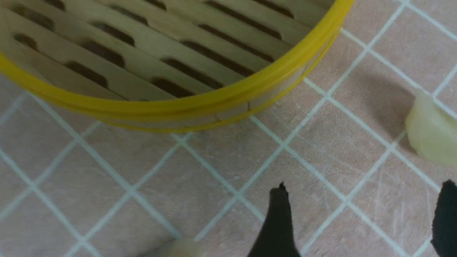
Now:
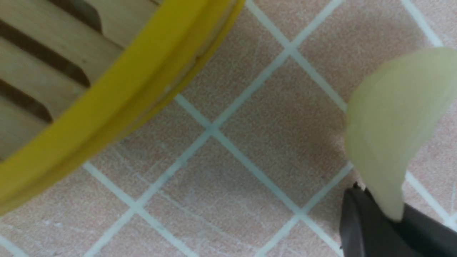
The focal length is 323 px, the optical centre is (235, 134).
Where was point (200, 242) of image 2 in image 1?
[325, 167]
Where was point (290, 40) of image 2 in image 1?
[366, 44]
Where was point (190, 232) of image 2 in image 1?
[318, 161]
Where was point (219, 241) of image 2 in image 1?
[337, 167]
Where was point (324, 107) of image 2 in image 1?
[395, 78]
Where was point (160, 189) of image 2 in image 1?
[297, 133]
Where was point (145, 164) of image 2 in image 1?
[288, 118]
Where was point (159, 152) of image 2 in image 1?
[296, 111]
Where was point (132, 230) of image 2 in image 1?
[282, 160]
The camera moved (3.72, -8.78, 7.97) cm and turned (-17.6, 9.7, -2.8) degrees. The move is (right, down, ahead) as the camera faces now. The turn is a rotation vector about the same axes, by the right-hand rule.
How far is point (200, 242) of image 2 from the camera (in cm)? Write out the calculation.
In image 1: (325, 167)
Lens distortion: small
With the camera's turn undone = (325, 167) rotated by (17.6, -9.7, 2.8) degrees = (269, 70)
Parallax in y = 70 - 242 = -172 px
Pixels from centre = 70 - 134 = -64 px
Depth = (focal length × move down - pixels from centre × move ahead) / parallax = (323 × (-8.78) - (-64) × 7.97) / (-172) = (-2835.94 - (-510.08)) / (-172) = -2325.86 / (-172) = 13.5 cm
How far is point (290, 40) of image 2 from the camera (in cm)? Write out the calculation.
In image 1: (366, 44)
Lens distortion: small
With the camera's turn undone = (366, 44) rotated by (17.6, -9.7, 2.8) degrees = (326, -62)
Parallax in y = -62 - 40 = -102 px
Pixels from centre = -62 - 134 = -196 px
Depth = (focal length × move down - pixels from centre × move ahead) / parallax = (323 × (-8.78) - (-196) × 7.97) / (-102) = (-2835.94 - (-1562.12)) / (-102) = -1273.82 / (-102) = 12.5 cm
